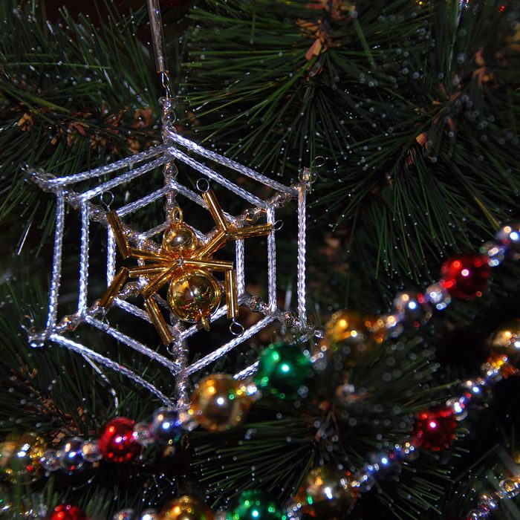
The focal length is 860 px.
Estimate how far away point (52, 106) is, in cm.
29.2
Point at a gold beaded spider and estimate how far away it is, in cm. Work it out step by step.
Position in the image: (182, 269)
Edges: (99, 301), (271, 230)
Size in the image = sqrt((271 - 99)^2 + (301 - 230)^2) = 186 px
Actual size: about 6.5 cm
Depth = focal length * actual size / size in the image = 860 * 6.5 / 186 = 30.1 cm
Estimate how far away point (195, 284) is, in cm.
29.1
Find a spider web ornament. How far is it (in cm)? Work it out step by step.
Position in the image: (145, 242)
Edges: (29, 338), (305, 169)
Size in the image = sqrt((305 - 29)^2 + (338 - 169)^2) = 324 px
Actual size: about 11.3 cm
Depth = focal length * actual size / size in the image = 860 * 11.3 / 324 = 30.0 cm
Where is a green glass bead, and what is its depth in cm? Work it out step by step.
Position in the image: (283, 371)
Edges: (258, 387), (307, 356)
Size in the image = sqrt((307 - 258)^2 + (387 - 356)^2) = 58 px
Actual size: about 1.7 cm
Depth = focal length * actual size / size in the image = 860 * 1.7 / 58 = 25.2 cm
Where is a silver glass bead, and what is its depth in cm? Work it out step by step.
Position in the image: (412, 307)
Edges: (397, 295), (428, 320)
Size in the image = sqrt((428 - 397)^2 + (320 - 295)^2) = 40 px
Actual size: about 1.3 cm
Depth = focal length * actual size / size in the image = 860 * 1.3 / 40 = 27.9 cm
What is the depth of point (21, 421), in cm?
29.7
